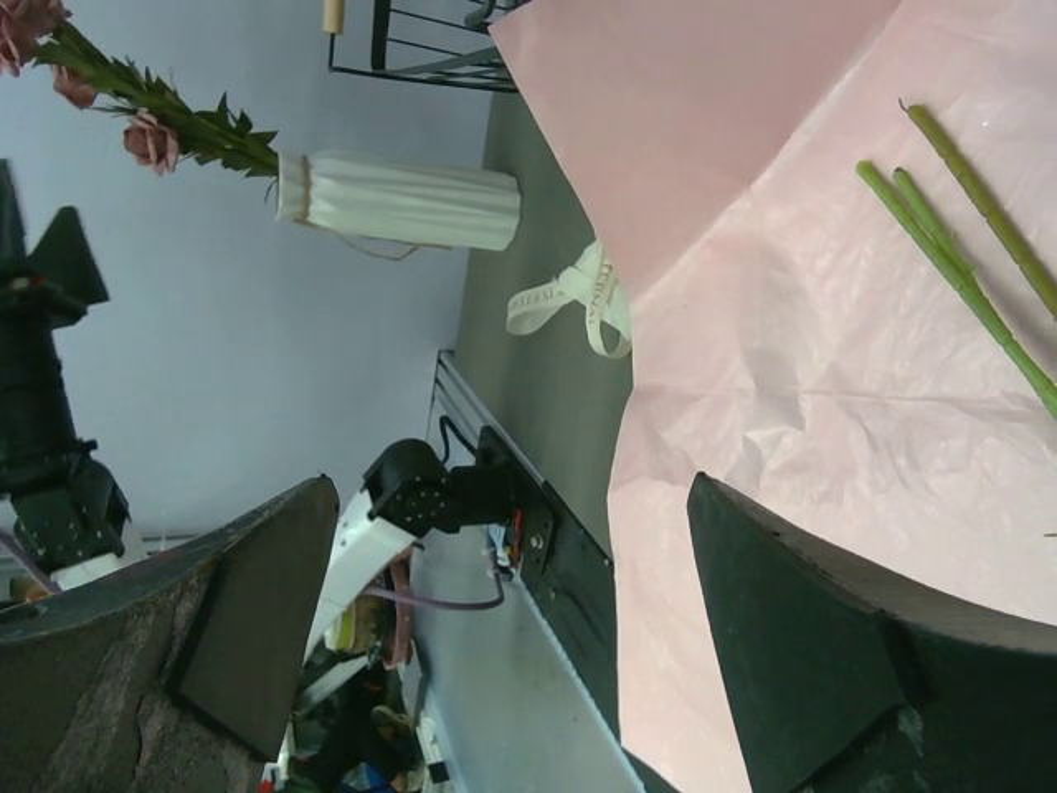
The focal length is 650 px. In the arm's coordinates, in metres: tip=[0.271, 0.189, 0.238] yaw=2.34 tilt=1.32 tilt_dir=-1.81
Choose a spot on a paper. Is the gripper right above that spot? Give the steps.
Paper: pixel (816, 372)
Spot straight below the gripper: (1036, 478)
Offset right in the picture ≈ -0.099 m
Offset up in the picture ≈ 0.053 m
Picture right, in the arm's axes = (cos(yaw), sin(yaw)) = (cos(2.34), sin(2.34)) = (-0.696, 0.718)
Picture up, in the arm's axes = (-sin(yaw), cos(yaw)) = (-0.718, -0.696)
Move = offset right · picture right + offset up · picture up = -0.099 · (-0.696, 0.718) + 0.053 · (-0.718, -0.696) = (0.031, -0.108) m
Target = tip + move = (0.271, 0.189) + (0.031, -0.108) = (0.302, 0.081) m
Length of the move = √(0.031² + (-0.108)²) = 0.112 m
Lined up (within 0.02 m)? 0.112 ≥ 0.02, so no
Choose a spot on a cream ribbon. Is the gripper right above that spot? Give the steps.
Cream ribbon: pixel (600, 281)
Spot straight below the gripper: (1036, 478)
Offset right in the picture ≈ -0.272 m
Offset up in the picture ≈ 0.141 m
Picture right, in the arm's axes = (cos(yaw), sin(yaw)) = (cos(2.34), sin(2.34)) = (-0.696, 0.718)
Picture up, in the arm's axes = (-sin(yaw), cos(yaw)) = (-0.718, -0.696)
Move = offset right · picture right + offset up · picture up = -0.272 · (-0.696, 0.718) + 0.141 · (-0.718, -0.696) = (0.088, -0.293) m
Target = tip + move = (0.271, 0.189) + (0.088, -0.293) = (0.359, -0.104) m
Length of the move = √(0.088² + (-0.293)²) = 0.306 m
Lined up (within 0.02 m)? 0.306 ≥ 0.02, so no
